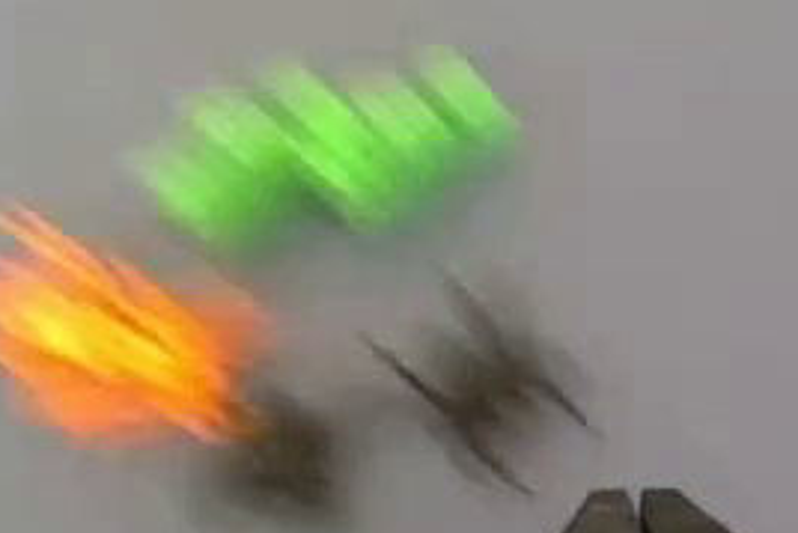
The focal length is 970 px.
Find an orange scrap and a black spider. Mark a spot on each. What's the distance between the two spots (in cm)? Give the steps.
Orange scrap: at (126, 361), depth ≈ 15.8 cm
Black spider: at (483, 379), depth ≈ 16.3 cm
Gap in the image plane ≈ 5.8 cm
Depth gap = 16.3 − 15.8 = 0.5 cm
Distance = √(gap in the image plane² + depth gap²) = √(5.8² + 0.5²) = 5.8 cm
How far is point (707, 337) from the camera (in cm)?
16.8
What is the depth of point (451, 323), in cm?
16.5
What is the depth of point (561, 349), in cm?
16.5
